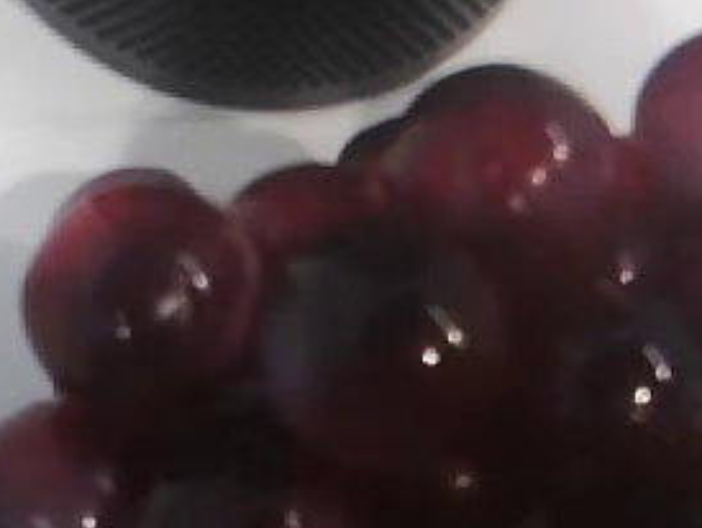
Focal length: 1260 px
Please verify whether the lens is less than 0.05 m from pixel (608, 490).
no

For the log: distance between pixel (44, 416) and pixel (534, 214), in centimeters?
Looks like 4.2 cm.

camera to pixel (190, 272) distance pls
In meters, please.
Its depth is about 0.092 m.

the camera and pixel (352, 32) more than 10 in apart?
no

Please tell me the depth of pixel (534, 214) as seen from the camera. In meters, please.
0.101 m from the camera.

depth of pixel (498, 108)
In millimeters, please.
102 mm.

